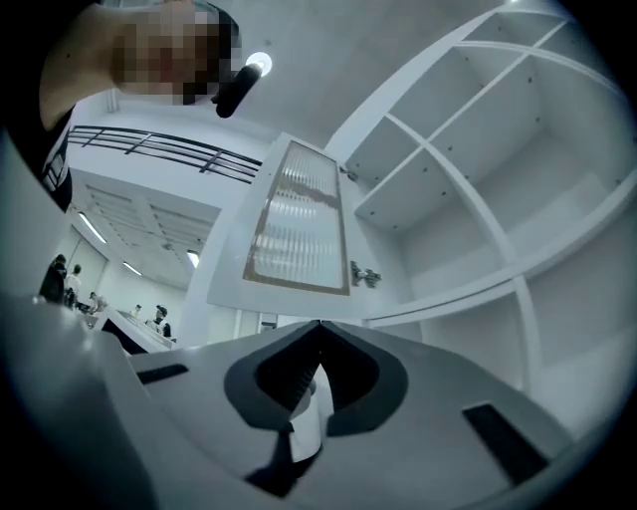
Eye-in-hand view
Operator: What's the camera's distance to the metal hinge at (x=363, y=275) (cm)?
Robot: 35.3
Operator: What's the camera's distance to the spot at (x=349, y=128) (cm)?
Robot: 143.2
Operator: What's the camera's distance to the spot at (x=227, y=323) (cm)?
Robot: 517.5
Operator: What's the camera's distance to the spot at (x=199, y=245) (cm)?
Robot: 247.5
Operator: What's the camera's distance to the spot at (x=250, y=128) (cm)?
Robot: 274.9
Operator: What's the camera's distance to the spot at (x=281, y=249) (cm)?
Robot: 28.7
